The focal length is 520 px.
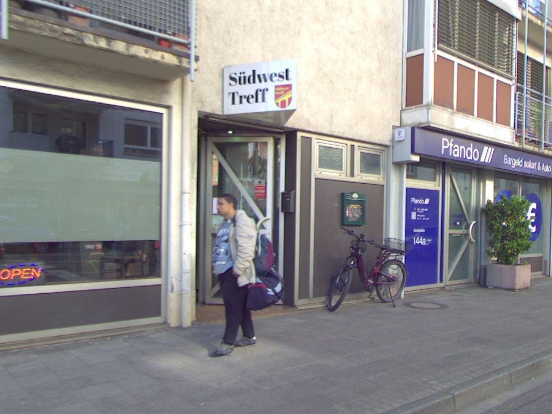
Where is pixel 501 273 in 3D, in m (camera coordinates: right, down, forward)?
(4.70, 1.33, 10.37)

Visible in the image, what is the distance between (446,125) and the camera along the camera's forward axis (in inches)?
349

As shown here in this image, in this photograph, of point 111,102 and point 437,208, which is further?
point 437,208

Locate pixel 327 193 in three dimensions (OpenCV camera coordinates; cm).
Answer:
(81, -21, 801)

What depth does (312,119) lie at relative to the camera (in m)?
7.75

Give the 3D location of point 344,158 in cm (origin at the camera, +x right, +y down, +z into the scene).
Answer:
(111, -75, 830)

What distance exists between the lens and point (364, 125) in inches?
333

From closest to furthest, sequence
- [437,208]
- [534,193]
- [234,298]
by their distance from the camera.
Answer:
[234,298] < [437,208] < [534,193]

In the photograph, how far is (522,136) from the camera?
1079cm

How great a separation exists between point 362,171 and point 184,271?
364cm

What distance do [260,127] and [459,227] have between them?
17.3 ft

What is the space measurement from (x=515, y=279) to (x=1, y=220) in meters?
9.08

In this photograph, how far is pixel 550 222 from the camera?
12956 mm

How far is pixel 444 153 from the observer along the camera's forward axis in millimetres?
9047

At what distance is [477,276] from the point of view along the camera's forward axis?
35.4 ft

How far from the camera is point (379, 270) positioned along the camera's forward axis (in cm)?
815

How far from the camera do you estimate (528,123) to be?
12353 mm

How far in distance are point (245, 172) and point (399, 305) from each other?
134 inches

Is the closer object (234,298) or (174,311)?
(234,298)

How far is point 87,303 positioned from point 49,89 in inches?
86.8

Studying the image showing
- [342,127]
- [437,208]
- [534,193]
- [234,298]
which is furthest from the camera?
[534,193]

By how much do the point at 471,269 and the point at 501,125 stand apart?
9.64 feet

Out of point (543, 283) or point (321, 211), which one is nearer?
point (321, 211)
